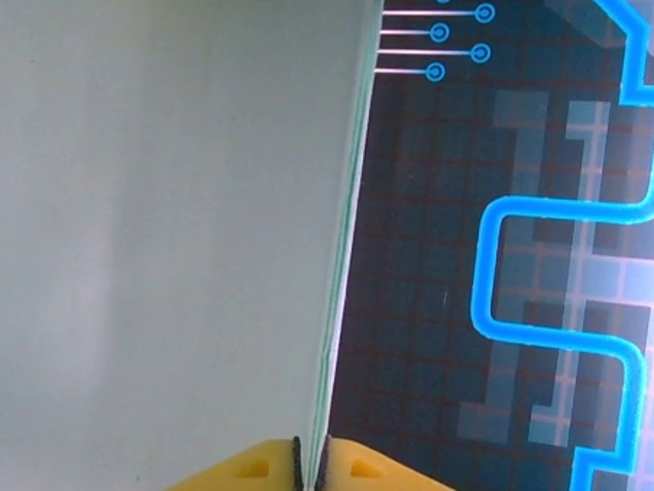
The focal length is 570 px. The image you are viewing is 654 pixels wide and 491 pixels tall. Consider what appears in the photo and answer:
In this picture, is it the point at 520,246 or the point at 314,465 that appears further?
the point at 520,246

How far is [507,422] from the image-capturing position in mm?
523

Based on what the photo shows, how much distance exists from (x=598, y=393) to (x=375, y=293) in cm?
21.6

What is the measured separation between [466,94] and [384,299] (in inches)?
8.08

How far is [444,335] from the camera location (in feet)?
1.760

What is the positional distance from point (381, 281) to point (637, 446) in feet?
0.875

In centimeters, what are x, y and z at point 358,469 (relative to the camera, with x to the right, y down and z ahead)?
(0.4, 3.2, 8.0)

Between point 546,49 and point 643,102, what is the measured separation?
0.095 m

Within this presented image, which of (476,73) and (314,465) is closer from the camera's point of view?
(314,465)

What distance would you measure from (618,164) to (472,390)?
0.239m

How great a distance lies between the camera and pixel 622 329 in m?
0.507

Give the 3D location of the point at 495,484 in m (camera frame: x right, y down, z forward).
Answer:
(0.156, 0.222, 0.523)

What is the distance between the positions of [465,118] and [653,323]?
0.806 ft

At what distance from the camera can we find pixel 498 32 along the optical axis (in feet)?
1.758

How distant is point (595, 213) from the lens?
1.689 feet

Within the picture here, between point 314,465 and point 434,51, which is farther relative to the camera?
point 434,51

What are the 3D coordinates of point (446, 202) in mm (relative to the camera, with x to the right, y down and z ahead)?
(111, -40, 540)

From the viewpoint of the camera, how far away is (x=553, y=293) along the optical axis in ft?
1.703

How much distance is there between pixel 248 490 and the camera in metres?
0.074

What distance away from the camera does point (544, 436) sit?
51.7 cm

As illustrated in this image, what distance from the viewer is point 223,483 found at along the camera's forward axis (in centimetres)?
7.5
